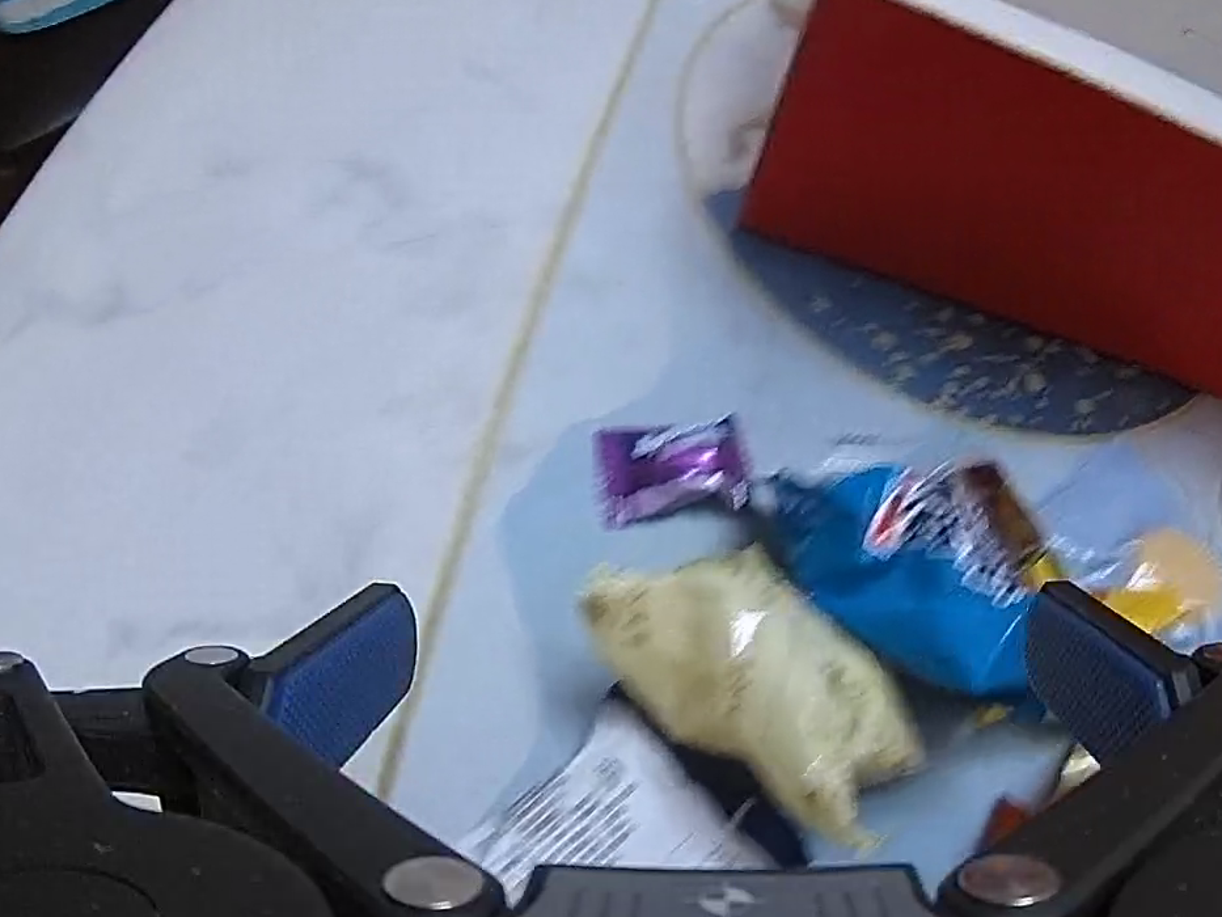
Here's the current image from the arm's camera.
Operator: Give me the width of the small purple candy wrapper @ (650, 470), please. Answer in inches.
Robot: I'd put it at 1.0in.
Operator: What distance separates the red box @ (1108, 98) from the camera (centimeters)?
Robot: Looks like 24.1cm.
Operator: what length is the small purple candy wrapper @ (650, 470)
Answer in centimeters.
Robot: It's about 4.2cm long.
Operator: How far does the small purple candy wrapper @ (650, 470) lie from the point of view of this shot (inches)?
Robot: The small purple candy wrapper @ (650, 470) sits about 10.7in away.
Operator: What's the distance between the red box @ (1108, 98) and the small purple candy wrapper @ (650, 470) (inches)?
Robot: That's roughly 6.4in.
